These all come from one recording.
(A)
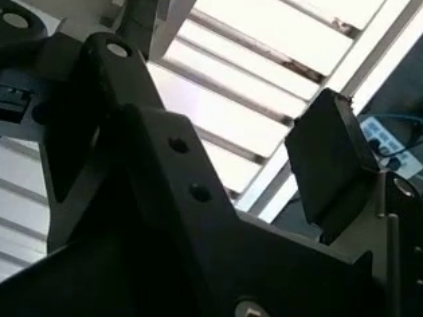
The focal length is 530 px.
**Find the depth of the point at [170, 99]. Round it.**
Roughly 38 cm.

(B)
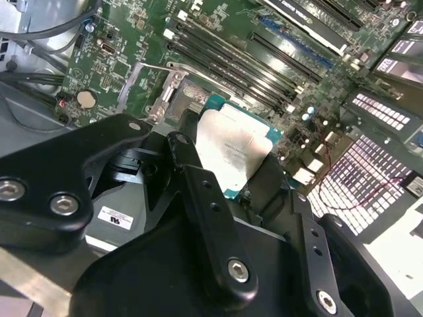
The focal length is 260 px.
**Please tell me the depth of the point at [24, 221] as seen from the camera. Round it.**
It's roughly 5 cm from the lens.

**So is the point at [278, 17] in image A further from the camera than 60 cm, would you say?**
no

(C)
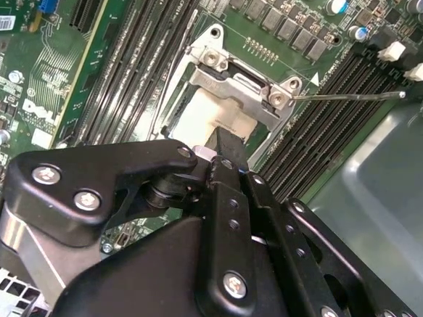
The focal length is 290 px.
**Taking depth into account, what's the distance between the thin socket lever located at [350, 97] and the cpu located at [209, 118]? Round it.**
Around 8 cm.

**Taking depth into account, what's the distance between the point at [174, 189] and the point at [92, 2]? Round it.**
Around 11 cm.

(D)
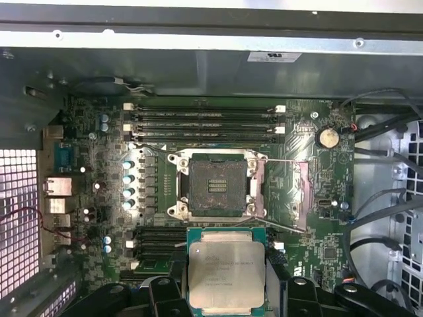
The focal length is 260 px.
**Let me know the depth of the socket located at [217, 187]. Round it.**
Maybe 27 cm.

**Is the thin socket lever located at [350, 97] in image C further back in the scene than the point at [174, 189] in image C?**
yes

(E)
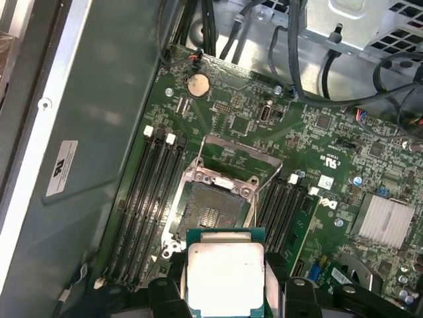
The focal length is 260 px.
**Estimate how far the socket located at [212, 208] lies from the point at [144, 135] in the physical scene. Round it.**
I get 9 cm.

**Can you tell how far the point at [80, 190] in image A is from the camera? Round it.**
It's 10 cm away.

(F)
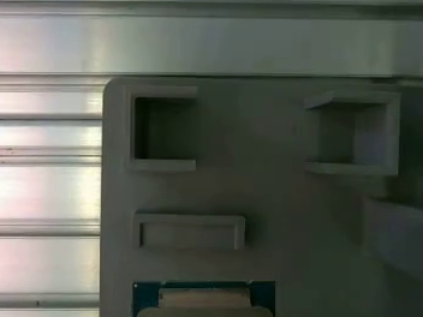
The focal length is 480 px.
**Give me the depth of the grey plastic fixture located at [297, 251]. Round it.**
Depth: 26 cm.

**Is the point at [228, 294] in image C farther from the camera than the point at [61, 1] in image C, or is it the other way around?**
The point at [61, 1] in image C lies farther out.

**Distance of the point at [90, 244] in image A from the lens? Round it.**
I'd estimate 8 cm.

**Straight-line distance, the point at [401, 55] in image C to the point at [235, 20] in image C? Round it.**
It's about 9 cm.

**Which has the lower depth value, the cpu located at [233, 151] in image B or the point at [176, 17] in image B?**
It's the cpu located at [233, 151] in image B.

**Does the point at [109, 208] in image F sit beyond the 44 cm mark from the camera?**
no

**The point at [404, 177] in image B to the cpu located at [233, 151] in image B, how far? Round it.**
About 16 cm apart.

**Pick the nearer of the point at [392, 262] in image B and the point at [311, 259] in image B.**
Going with the point at [311, 259] in image B.

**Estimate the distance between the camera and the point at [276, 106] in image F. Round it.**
Roughly 26 cm.

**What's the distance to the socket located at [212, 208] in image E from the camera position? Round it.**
Roughly 25 cm.

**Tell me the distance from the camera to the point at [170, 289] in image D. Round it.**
Around 10 cm.

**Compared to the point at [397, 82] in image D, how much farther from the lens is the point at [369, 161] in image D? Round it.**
Something like 9 cm.

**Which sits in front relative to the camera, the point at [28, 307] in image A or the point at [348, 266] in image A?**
Going with the point at [28, 307] in image A.

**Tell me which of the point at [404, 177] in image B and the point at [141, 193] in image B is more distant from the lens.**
The point at [141, 193] in image B, by depth.

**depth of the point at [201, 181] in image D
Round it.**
Roughly 27 cm from the viewpoint.

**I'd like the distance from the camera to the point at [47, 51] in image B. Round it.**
Looks like 29 cm.

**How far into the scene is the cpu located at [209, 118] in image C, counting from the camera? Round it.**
Maybe 18 cm.

